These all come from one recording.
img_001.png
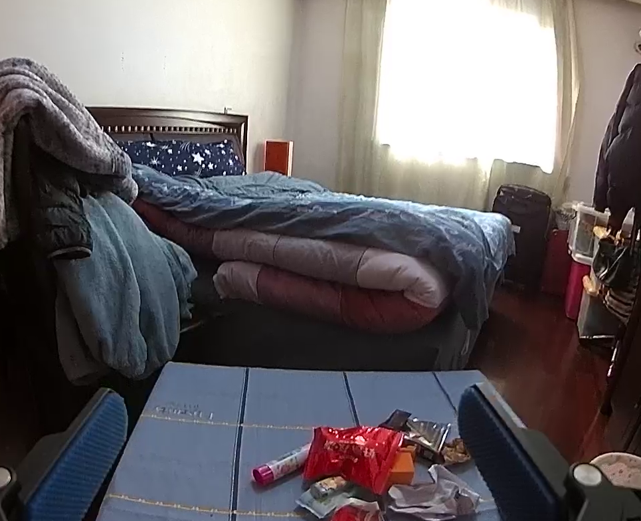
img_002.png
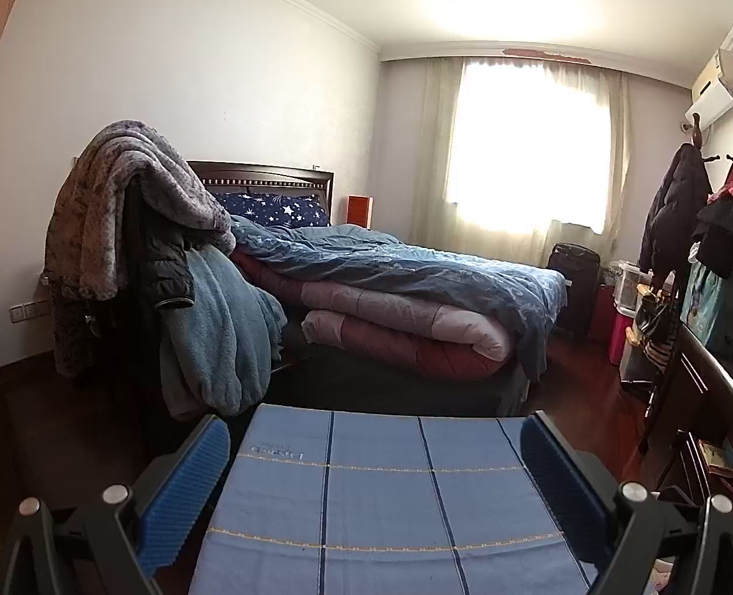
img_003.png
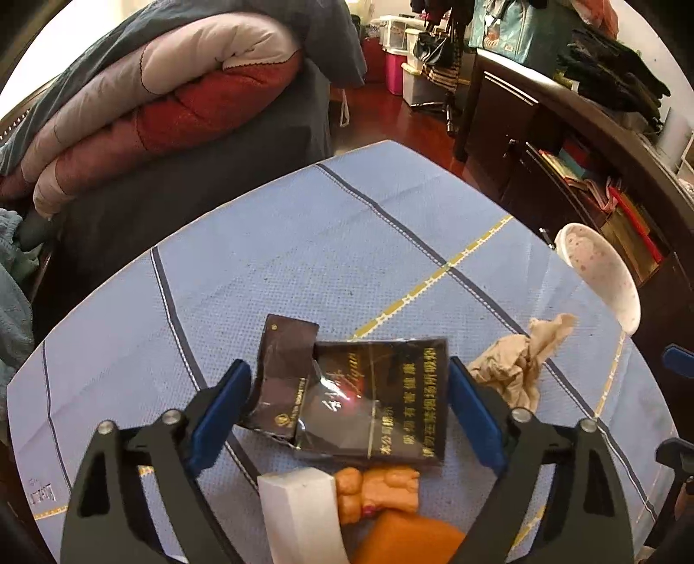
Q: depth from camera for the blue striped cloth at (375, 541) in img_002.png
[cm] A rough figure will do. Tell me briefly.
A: About 38 cm from the camera.
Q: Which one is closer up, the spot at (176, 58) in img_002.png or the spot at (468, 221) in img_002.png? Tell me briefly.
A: Should be the spot at (176, 58) in img_002.png.
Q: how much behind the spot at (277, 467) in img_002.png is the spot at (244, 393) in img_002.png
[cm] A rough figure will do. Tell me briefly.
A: Looks like 28 cm.
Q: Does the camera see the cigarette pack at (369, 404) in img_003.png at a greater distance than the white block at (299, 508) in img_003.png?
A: yes
